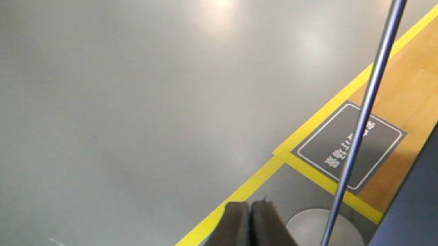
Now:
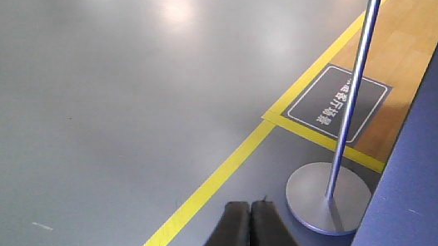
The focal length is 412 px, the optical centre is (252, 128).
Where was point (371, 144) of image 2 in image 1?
[375, 193]
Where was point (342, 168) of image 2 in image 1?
[340, 217]
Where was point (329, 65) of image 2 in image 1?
[347, 102]
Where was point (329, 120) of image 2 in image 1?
[337, 163]
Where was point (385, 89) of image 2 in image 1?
[399, 134]
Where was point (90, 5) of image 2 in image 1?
[127, 15]
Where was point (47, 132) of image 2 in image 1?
[72, 147]
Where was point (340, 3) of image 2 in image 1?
[370, 33]
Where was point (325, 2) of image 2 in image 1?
[355, 30]
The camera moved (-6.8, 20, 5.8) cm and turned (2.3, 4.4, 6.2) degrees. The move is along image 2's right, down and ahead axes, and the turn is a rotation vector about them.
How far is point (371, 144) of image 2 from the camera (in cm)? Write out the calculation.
Match in image 1: (375, 193)
Lens distortion: small
Without the rotation = (375, 193) rotated by (-2.3, -4.4, -6.2) degrees = (349, 197)
Parallax in y = 197 - 144 = 53 px
Pixels from centre = 197 - 128 = 69 px
Depth = (focal length * move down - pixels from centre * move ahead) / parallax = (412 * 20 - 69 * 5.8) / 53 = (8240 - 400.2) / 53 = 7839.8 / 53 = 147.9 cm
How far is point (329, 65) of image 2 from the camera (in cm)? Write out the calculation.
Match in image 1: (347, 102)
Lens distortion: small
Without the rotation = (347, 102) rotated by (-2.3, -4.4, -6.2) degrees = (312, 111)
Parallax in y = 111 - 65 = 46 px
Pixels from centre = 111 - 128 = -17 px
Depth = (focal length * move down - pixels from centre * move ahead) / parallax = (412 * 20 - (-17) * 5.8) / 46 = (8240 - (-98.6)) / 46 = 8338.6 / 46 = 181.3 cm
